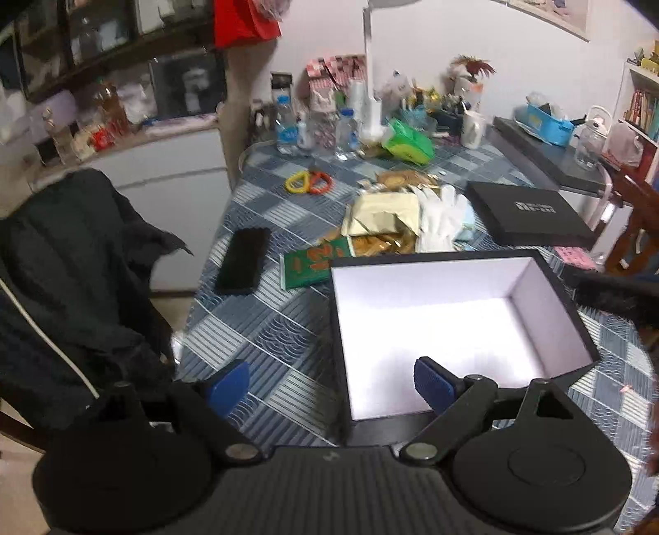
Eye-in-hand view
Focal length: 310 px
- Of the two, the green bag at <408, 140> and the surface at <479, 74>, which is closest to the camera?
- The green bag at <408, 140> sits closer.
- Give me the range from the camera to the black phone at <243, 259>. In centimeters, please.
- I'd say 51.7 centimeters.
- How far into the scene is the green packet at <313, 264>, counting from the camera (centimeters)?
- About 48.4 centimeters from the camera.
